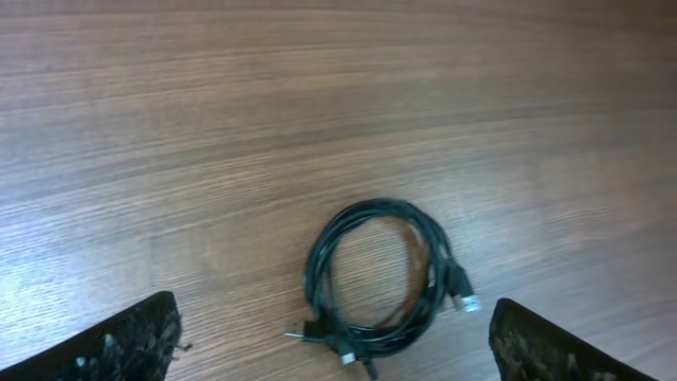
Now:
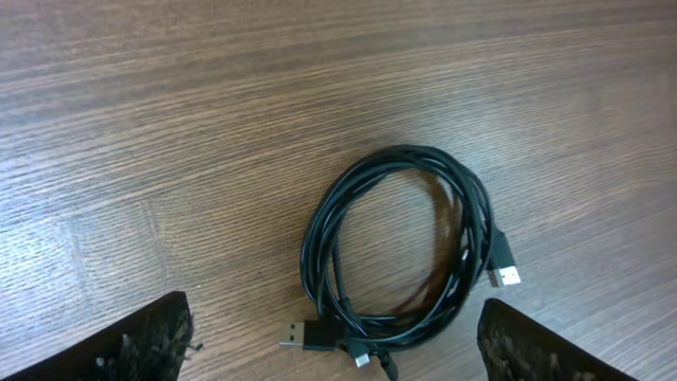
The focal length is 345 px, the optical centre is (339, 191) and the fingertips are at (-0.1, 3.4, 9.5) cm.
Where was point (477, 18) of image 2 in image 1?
[437, 113]
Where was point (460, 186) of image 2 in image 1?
[426, 231]
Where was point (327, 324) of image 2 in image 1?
[322, 325]
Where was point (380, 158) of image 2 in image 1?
[362, 206]
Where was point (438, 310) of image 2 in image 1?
[411, 326]
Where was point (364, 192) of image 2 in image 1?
[350, 229]
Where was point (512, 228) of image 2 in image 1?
[474, 266]
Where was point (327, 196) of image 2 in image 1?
[322, 231]
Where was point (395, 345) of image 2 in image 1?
[378, 352]
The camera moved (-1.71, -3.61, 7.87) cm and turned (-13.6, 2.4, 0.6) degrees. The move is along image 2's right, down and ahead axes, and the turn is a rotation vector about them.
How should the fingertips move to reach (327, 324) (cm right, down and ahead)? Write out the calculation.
Same point in image 1: (322, 325)
Lens distortion: small
Without the rotation = (322, 325) rotated by (13.6, -2.4, -0.6) degrees = (310, 238)
Shift in y = 238 - 324 = -86 px
Pixels from centre = 238 - 191 = 47 px
Depth = (focal length · move down - pixels from centre · move ahead) / shift = (345 · (-3.61) - 47 · 7.87) / (-86) = (-1245.45 - 369.89) / (-86) = -1615.34 / (-86) = 18.8 cm
Right of the camera = (x - centre x) · depth / focal length = (327 - 339) · 18.8 / 345 = -0.7 cm
Down from the camera = (y - centre y) · depth / focal length = (324 - 191) · 18.8 / 345 = 7.2 cm
From the fingertips = (right, down, depth) - fingertips = (-0.7, 7.2, 18.8) - (-0.1, 3.4, 9.5) = (-0.6, 3.8, 9.3) cm
Is that point where the fingertips would close? no
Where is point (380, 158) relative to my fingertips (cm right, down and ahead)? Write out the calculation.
Same point in image 1: (362, 206)
Lens distortion: small
Without the rotation = (362, 206) rotated by (13.6, -2.4, -0.6) degrees = (347, 123)
Shift in y = 123 - 158 = -35 px
Pixels from centre = 123 - 191 = -68 px
Depth = (focal length · move down - pixels from centre · move ahead) / shift = (345 · (-3.61) - (-68) · 7.87) / (-35) = (-1245.45 - (-535.16)) / (-35) = -710.29 / (-35) = 20.3 cm
Right of the camera = (x - centre x) · depth / focal length = (380 - 339) · 20.3 / 345 = 2.4 cm
Down from the camera = (y - centre y) · depth / focal length = (158 - 191) · 20.3 / 345 = -1.9 cm
From the fingertips = (right, down, depth) - fingertips = (2.4, -1.9, 20.3) - (-0.1, 3.4, 9.5) = (2.5, -5.3, 10.8) cm
Is that point where the fingertips would close? no
